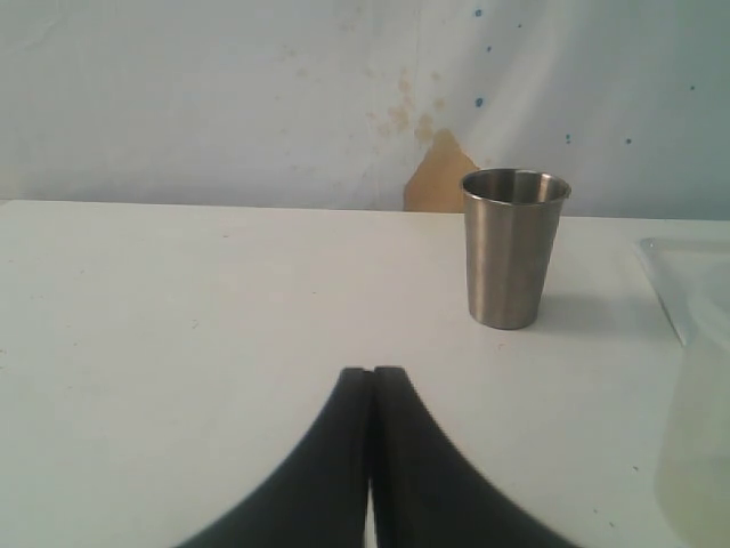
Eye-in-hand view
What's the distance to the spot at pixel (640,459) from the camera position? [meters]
Close to 0.352 m.
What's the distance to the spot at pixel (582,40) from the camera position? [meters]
Close to 0.651 m.
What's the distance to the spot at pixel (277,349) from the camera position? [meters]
Close to 0.452 m.
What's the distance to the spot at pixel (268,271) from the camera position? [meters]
Close to 0.575 m.
